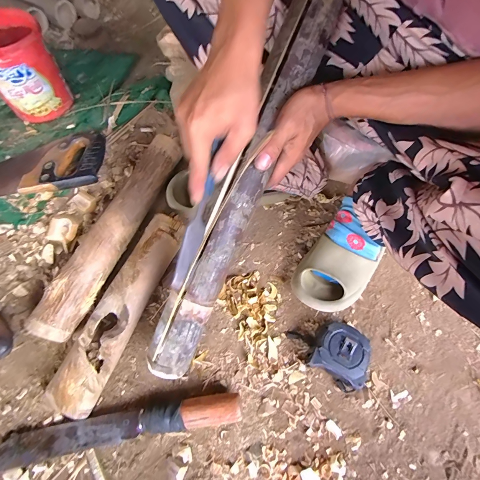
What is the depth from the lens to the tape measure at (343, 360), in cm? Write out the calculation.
Opposite edges: (315, 340), (367, 378)
Real size parallel to the image plane ≈ 10.0 cm
Size in the image = √((367 − 315)² + (378 − 340)²) = 64 px
Focal length ≈ 280 px
Distance from the camera = focal length × real size ÷ size in the image = 280 × 10.0 ÷ 64 = 43.8 cm
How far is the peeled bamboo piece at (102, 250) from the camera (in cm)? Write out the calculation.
Opposite edges: (178, 144), (40, 338)
Real size parallel to the image plane ≈ 42.2 cm
Size in the image = √((178 − 40)² + (338 − 144)²) = 238 px
Distance from the camera = focal length × real size ÷ size in the image = 280 × 42.2 ÷ 238 = 49.6 cm
